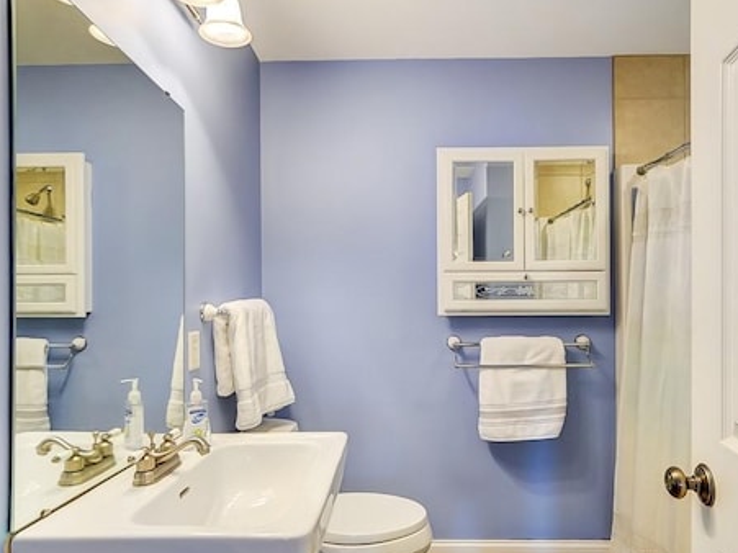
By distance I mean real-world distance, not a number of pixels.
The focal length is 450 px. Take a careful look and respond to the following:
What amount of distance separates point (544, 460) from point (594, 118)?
1.59 m

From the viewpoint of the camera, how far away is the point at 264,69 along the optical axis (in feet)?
7.12

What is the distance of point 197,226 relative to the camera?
154 centimetres

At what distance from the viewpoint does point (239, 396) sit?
62.5 inches

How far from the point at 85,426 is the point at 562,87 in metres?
2.19

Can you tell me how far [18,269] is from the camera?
0.83 metres

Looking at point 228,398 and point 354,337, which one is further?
point 354,337

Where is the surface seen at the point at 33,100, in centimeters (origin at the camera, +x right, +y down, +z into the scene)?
(-61, -32, 87)

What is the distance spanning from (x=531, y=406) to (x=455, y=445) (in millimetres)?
402

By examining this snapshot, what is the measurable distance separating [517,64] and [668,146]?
778 millimetres

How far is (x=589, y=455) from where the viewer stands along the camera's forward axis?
197cm

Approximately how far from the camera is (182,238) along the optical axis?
1.43 m

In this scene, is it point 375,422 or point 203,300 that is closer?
point 203,300

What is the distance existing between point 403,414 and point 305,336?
1.93 feet

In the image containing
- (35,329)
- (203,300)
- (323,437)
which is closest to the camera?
(35,329)

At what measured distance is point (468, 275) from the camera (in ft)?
6.42

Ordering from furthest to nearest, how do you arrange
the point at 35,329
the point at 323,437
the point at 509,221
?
the point at 509,221
the point at 323,437
the point at 35,329

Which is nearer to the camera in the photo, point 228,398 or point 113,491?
point 113,491

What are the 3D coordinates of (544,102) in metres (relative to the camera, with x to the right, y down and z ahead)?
(0.81, -0.80, 2.06)

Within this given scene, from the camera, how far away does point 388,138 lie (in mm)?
2111

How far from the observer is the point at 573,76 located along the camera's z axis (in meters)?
2.04

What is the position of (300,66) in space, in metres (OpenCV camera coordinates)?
(-0.31, -0.98, 2.15)

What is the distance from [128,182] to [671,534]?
6.82 feet
